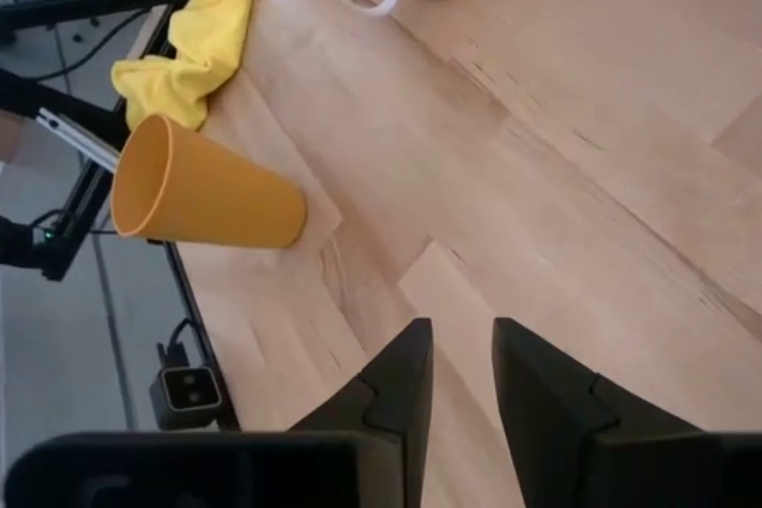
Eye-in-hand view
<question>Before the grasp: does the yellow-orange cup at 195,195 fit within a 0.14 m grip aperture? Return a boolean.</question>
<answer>true</answer>
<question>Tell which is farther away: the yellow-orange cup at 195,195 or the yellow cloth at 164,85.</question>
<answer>yellow cloth</answer>
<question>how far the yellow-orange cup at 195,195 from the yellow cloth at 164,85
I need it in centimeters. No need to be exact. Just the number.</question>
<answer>29</answer>
